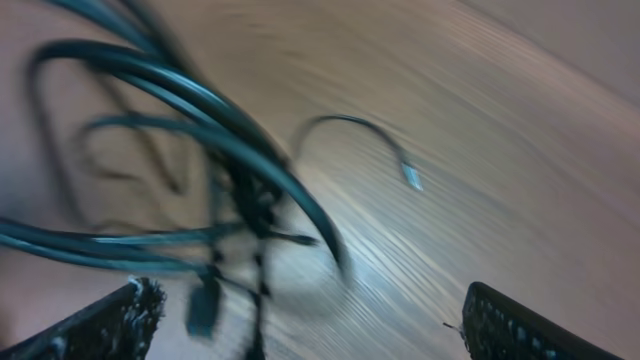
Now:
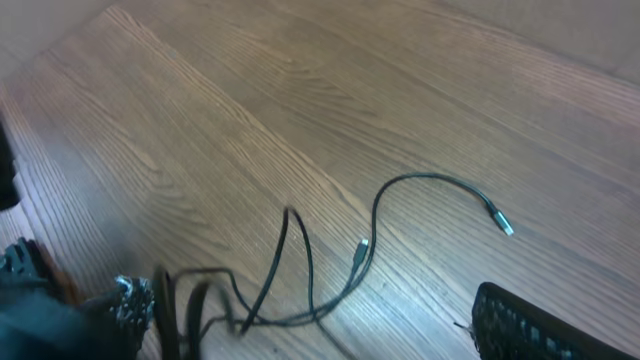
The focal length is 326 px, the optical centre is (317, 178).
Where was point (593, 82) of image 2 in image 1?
[500, 36]
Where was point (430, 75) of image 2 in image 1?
[357, 17]
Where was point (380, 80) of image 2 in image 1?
[307, 18]
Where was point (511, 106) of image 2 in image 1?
[430, 53]
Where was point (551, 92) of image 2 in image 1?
[465, 42]
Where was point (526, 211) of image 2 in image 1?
[436, 152]
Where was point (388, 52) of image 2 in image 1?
out of view
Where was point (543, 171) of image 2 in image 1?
[453, 115]
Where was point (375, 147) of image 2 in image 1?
[299, 87]
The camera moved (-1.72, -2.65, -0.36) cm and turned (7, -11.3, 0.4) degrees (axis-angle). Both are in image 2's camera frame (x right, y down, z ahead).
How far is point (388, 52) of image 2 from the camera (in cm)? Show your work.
Match in image 1: out of view, so can't triangulate
Depth by eye ≈ 53.5 cm
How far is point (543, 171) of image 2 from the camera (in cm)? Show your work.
Match in image 1: (453, 115)
Lens distortion: small
Corrected for the turn = (453, 115) rotated by (-7, 11.3, -0.4) degrees = (533, 150)
Parallax in y = 150 - 171 = -21 px
Pixels from centre = 150 - 178 = -28 px
Depth = (focal length · move down - pixels from centre · move ahead) / parallax = (326 · (-2.65) - (-28) · (-0.36)) / (-21) = (-863.9 - 10.08) / (-21) = -873.98 / (-21) = 41.6 cm
